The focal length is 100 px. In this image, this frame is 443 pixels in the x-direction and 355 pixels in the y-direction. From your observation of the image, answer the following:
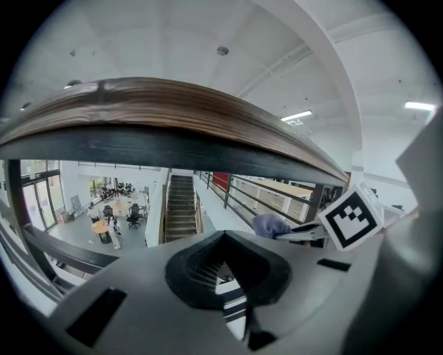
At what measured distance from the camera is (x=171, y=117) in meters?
0.197

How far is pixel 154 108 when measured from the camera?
0.638 ft

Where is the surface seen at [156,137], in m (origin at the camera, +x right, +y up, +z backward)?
(-0.146, 0.092, -0.198)

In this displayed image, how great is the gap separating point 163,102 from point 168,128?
7.8cm

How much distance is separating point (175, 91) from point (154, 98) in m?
0.058

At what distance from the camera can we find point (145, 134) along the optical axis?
0.644ft

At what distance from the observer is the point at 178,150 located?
202 millimetres

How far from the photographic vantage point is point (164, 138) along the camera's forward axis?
0.199m

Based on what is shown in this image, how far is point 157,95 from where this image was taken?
0.195 meters

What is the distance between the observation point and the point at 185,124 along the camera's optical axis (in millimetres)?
198

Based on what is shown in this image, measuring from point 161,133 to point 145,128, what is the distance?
0.051 m

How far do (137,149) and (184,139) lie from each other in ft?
0.388

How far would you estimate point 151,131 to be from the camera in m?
0.197

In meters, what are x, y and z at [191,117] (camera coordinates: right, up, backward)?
(-0.067, 0.130, -0.199)
